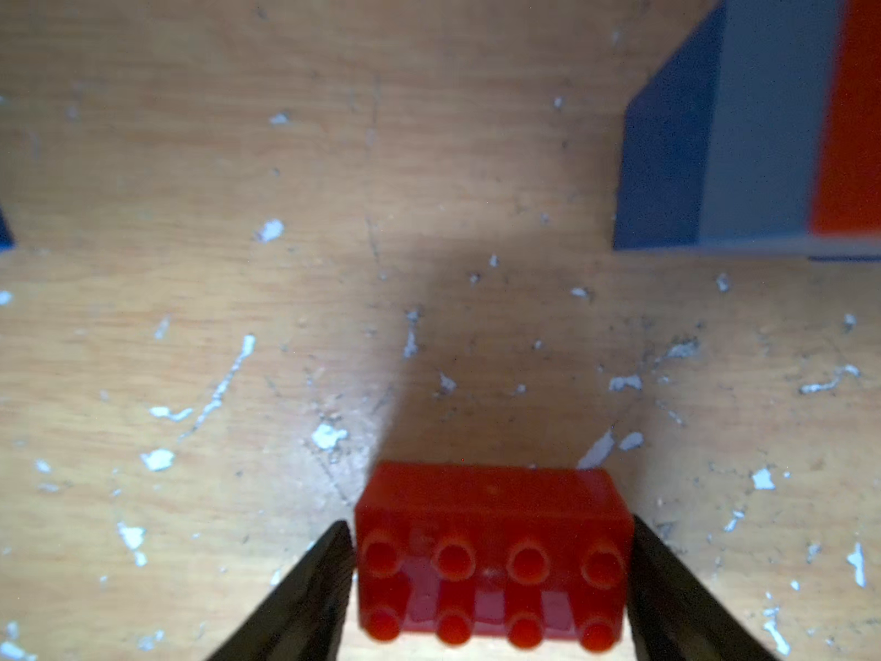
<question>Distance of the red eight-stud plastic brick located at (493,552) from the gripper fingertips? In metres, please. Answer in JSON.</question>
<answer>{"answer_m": 0.014}</answer>
